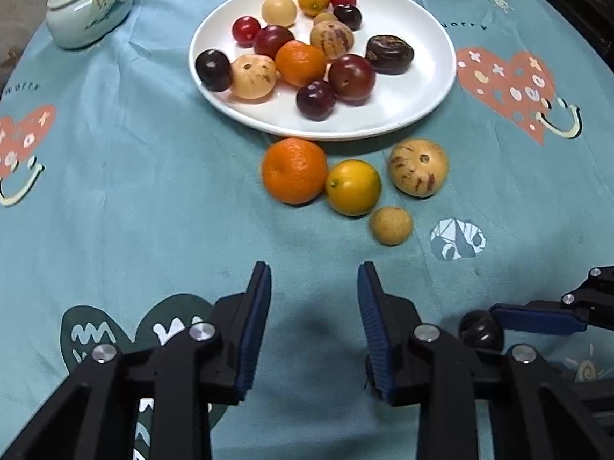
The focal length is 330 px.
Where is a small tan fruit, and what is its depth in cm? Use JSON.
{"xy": [418, 163], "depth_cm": 22.4}
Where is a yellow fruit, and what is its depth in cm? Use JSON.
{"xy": [352, 188], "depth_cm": 21.1}
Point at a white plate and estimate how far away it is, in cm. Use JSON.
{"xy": [399, 101], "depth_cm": 27.9}
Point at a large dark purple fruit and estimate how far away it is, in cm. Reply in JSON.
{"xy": [211, 64], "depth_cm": 23.0}
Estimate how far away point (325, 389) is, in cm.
17.5
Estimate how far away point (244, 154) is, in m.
0.256
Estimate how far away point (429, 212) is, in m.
0.235
